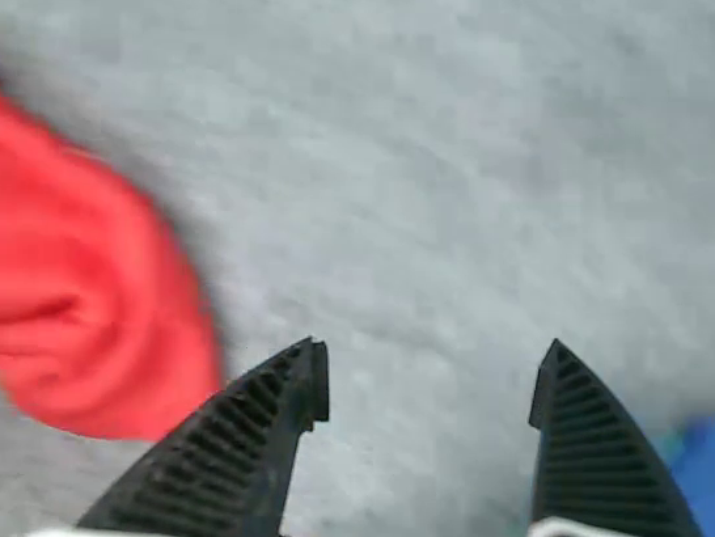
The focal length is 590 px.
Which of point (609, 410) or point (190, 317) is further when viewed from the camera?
point (190, 317)

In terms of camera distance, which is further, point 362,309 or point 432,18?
point 362,309

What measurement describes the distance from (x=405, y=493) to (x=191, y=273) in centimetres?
13.3

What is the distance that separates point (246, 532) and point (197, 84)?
0.515 ft

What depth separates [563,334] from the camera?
22.6 centimetres

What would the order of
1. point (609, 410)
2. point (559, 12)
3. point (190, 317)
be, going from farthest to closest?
point (190, 317) > point (559, 12) > point (609, 410)

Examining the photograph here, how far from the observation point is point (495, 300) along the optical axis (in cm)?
22.2

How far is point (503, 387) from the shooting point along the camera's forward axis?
0.236 metres

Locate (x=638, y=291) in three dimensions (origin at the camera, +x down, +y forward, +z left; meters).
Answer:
(0.008, 0.217, -0.103)

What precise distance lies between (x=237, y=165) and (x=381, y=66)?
6.0cm

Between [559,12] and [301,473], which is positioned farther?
[301,473]

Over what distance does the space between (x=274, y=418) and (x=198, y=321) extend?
0.126 m

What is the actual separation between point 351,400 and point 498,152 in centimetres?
11.5

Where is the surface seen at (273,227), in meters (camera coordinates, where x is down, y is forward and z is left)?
(-0.015, 0.218, 0.031)

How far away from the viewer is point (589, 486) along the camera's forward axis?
8.8cm

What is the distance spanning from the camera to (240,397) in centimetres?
11.2

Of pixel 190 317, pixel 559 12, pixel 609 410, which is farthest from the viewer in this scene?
pixel 190 317

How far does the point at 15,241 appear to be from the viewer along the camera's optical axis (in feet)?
0.673

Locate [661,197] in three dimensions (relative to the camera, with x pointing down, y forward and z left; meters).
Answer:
(-0.024, 0.203, -0.104)

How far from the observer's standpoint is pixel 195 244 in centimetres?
22.3

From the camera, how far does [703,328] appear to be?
221mm

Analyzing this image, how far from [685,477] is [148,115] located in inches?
9.33

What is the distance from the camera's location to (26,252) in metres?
0.205
